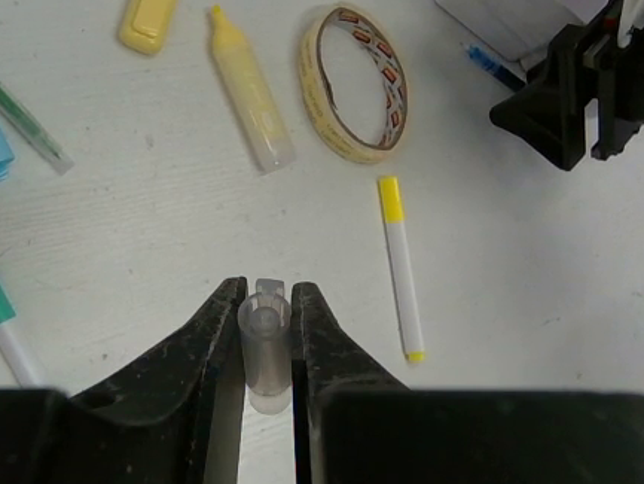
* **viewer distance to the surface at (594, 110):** 38.6 centimetres.
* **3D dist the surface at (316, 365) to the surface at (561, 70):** 31.3 centimetres.
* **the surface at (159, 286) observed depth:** 31.4 centimetres.
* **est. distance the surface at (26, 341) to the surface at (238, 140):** 16.0 centimetres.
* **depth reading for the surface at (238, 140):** 34.7 centimetres.
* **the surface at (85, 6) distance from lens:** 31.0 centimetres.
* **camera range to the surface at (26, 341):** 27.5 centimetres.
